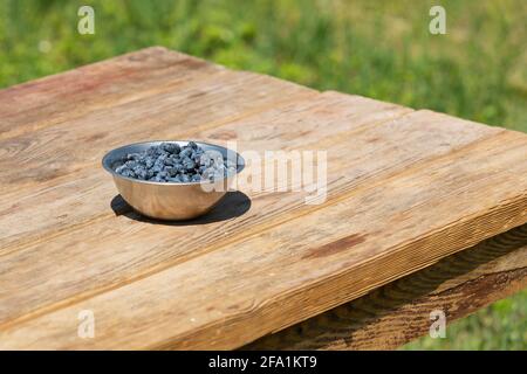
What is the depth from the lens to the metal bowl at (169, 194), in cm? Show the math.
Edge pixels: (113, 181), (225, 181)
Real span across the view ≈ 20.5 cm
Span in the image = 225 - 113 = 112 px
Focal length ≈ 1170 px
Depth = focal length * real span / span in the image = 1170 * 20.5 / 112 = 214.2 cm
